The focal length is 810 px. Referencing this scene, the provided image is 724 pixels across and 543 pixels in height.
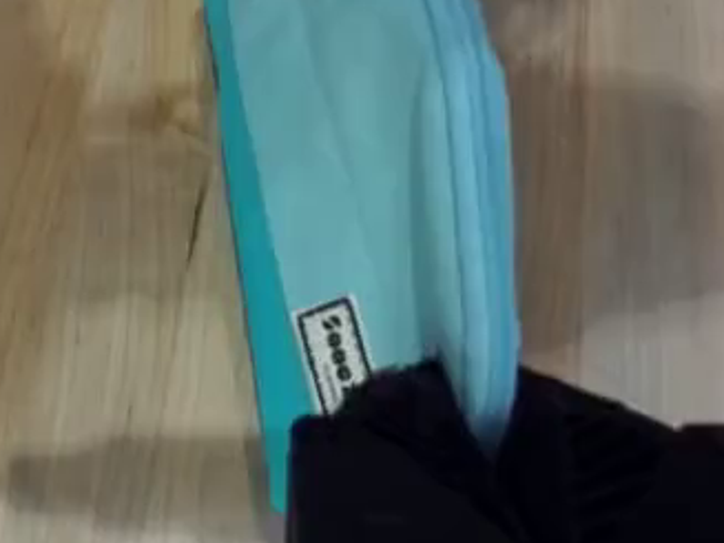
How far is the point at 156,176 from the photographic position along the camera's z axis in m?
0.288

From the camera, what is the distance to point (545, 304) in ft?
0.935

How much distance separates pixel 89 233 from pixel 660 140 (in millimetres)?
208

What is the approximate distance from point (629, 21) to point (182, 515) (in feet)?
0.803

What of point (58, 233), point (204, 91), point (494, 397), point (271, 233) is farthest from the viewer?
point (204, 91)

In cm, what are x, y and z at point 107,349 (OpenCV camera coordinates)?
(-8.7, 2.6, 26.6)

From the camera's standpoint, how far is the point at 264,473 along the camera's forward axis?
0.257 metres

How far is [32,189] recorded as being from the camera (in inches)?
11.11

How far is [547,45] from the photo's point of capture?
0.318 m

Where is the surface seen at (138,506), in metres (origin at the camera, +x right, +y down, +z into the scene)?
(-0.072, 0.076, 0.250)

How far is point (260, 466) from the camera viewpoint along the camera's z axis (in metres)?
0.258

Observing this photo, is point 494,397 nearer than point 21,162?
Yes

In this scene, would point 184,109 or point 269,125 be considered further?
point 184,109

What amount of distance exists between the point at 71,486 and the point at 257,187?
4.52 inches

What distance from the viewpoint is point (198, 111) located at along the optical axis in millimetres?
297

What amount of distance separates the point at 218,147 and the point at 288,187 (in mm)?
79

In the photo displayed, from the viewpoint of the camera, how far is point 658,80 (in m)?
0.317
